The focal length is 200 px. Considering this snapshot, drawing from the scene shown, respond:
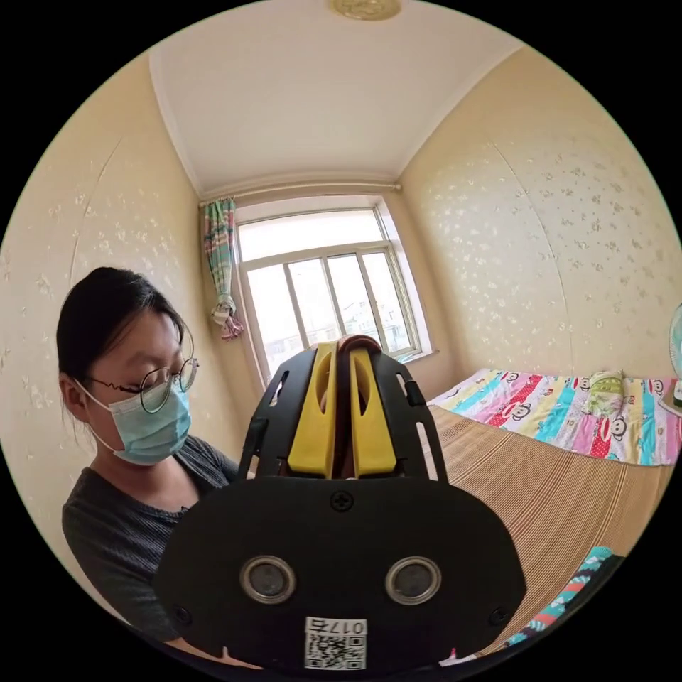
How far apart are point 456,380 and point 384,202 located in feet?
7.66

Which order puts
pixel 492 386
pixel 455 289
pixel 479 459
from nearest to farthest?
pixel 479 459 → pixel 492 386 → pixel 455 289

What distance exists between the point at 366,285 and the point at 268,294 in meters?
1.09

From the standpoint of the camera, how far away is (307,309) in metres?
2.02

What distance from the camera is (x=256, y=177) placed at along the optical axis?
1486 mm

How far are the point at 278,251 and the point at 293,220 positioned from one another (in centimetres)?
45.9

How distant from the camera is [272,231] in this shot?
1.97 metres

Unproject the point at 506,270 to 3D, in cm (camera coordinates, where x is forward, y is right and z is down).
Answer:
(123.1, 139.3, -64.1)

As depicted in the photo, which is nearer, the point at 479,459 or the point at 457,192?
the point at 479,459

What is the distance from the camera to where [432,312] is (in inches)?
82.09

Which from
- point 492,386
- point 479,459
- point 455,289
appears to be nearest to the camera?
point 479,459

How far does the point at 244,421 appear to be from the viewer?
1.66 meters

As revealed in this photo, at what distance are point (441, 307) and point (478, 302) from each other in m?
0.52

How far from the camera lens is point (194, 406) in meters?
1.04

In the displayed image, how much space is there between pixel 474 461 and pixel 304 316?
6.076ft

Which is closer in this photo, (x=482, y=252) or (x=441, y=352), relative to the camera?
(x=482, y=252)

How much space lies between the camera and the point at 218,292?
150.7cm

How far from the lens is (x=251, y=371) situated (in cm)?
171.2

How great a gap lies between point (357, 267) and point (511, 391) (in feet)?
6.42

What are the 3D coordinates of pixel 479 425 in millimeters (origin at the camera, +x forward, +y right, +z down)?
(979, 854, 484)

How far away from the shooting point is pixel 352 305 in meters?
2.13

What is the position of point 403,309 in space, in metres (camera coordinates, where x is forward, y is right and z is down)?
(2.268, 0.765, -0.450)
